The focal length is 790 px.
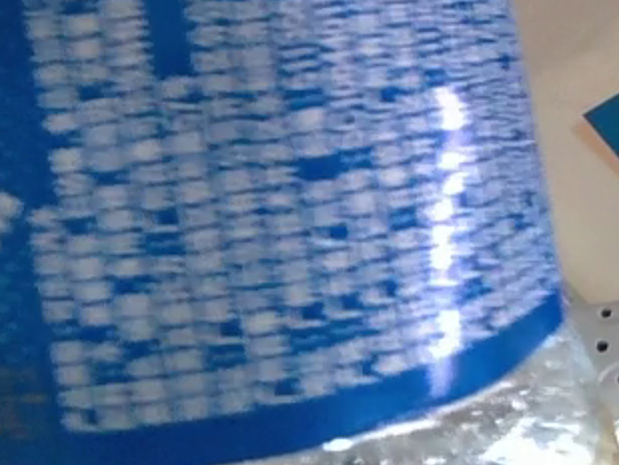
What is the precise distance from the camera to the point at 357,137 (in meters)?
0.062

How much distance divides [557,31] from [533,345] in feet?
2.007

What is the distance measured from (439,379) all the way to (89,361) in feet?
0.092

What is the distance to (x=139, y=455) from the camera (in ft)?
0.206

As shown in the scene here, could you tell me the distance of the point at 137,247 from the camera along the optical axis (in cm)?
6.2

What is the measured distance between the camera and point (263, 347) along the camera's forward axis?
0.062 meters

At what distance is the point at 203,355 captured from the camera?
6.2 cm

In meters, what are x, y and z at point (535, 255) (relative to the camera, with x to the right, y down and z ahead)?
(0.021, 0.002, 0.073)

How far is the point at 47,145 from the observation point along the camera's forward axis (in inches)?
2.42

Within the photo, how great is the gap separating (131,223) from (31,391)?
17 mm

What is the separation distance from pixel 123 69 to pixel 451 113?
0.027m

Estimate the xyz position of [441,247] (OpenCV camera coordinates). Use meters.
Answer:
(0.011, 0.001, 0.066)

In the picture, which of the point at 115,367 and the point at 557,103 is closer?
the point at 115,367

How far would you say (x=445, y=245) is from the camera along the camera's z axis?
6.6 cm

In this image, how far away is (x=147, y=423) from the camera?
0.206 feet

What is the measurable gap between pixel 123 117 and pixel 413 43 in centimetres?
2.4

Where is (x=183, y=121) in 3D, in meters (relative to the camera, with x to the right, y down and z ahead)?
(-0.010, -0.009, 0.060)

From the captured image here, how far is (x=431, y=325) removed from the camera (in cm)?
6.6

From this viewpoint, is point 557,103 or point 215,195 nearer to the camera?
point 215,195

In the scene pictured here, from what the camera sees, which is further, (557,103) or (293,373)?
(557,103)
